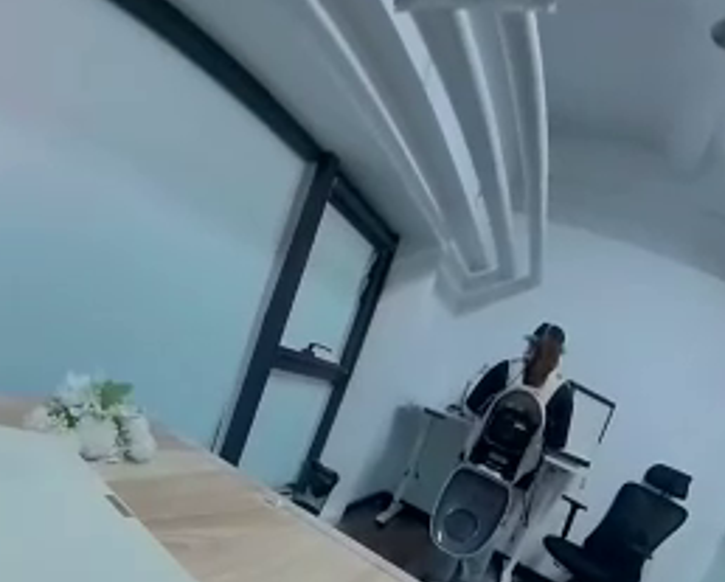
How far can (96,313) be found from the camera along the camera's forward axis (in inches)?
42.29

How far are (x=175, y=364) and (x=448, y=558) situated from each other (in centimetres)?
186.8

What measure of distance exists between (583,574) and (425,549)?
973mm

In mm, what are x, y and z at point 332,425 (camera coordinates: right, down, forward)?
(-154, 799, 2516)

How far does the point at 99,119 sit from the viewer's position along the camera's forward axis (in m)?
1.020

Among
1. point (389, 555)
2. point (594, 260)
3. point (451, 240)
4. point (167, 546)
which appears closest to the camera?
point (167, 546)

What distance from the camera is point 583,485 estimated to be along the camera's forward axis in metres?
2.665

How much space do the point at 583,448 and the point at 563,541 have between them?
2.022ft

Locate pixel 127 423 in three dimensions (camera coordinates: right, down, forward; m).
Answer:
(-0.299, 0.159, 0.475)

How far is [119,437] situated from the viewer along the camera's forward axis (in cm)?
46.7

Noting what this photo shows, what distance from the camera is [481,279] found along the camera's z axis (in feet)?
11.390

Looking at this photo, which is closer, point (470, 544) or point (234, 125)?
point (234, 125)

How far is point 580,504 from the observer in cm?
253.9

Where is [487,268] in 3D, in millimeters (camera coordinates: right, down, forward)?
(906, -181, 3340)

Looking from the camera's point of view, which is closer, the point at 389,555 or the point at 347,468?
the point at 389,555

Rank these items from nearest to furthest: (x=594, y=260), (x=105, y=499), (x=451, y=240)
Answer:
(x=105, y=499)
(x=451, y=240)
(x=594, y=260)

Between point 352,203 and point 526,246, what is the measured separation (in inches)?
49.43

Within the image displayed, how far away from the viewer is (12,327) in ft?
2.768

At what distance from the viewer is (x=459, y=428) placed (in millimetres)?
2904

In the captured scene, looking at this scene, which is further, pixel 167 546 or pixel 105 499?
pixel 167 546

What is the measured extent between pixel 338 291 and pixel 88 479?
2077 mm

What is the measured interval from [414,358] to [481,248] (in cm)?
85.2

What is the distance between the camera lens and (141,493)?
40.7 centimetres
